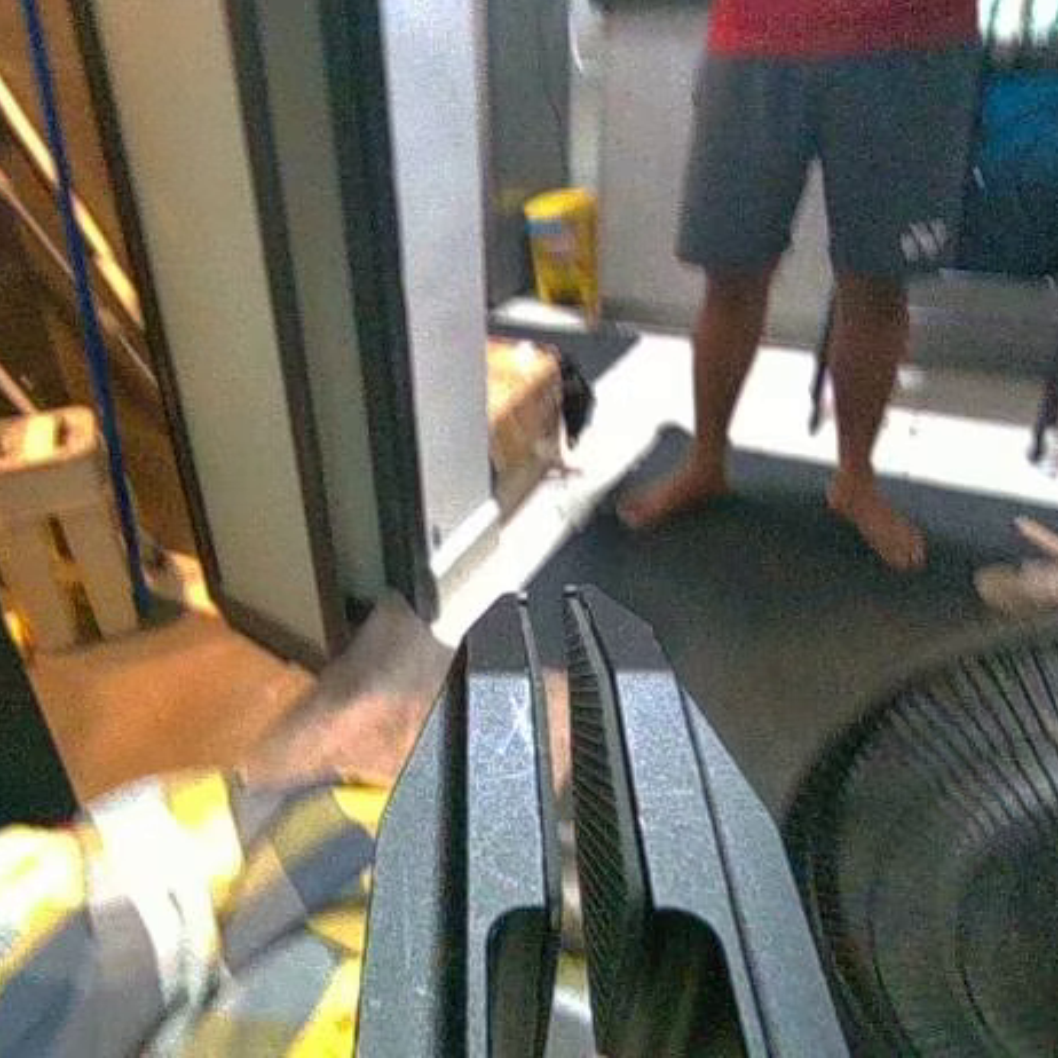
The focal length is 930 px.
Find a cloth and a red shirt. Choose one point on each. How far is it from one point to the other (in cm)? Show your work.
Cloth: at (887, 120), depth ≈ 105.0 cm
Red shirt: at (809, 5), depth ≈ 103.4 cm
Difference across the image ≈ 15.4 cm
Depth difference = 105.0 - 103.4 = 1.6 cm
Straight-line distance = √(difference across the image² + depth difference²) = √(15.4² + 1.6²) = 15.5 cm
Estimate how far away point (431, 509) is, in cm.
116.2
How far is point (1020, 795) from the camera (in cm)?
41.0
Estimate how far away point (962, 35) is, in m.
1.01
